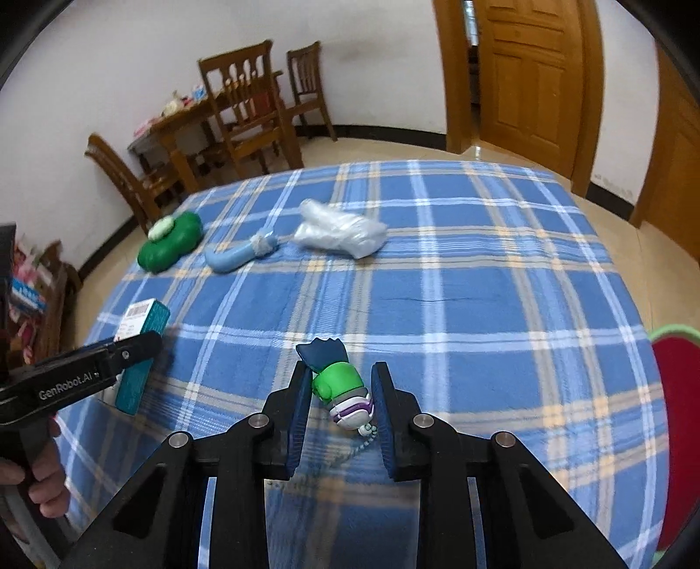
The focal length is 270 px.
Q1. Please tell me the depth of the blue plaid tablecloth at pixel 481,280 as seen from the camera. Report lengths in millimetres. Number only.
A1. 167

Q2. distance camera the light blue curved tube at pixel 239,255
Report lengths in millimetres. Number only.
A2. 217

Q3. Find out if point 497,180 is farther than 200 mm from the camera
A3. yes

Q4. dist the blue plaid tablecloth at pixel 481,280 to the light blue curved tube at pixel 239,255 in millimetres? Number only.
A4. 191

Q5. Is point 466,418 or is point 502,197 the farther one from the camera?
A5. point 502,197

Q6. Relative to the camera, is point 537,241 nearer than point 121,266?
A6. yes

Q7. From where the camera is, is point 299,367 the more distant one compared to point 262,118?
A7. no

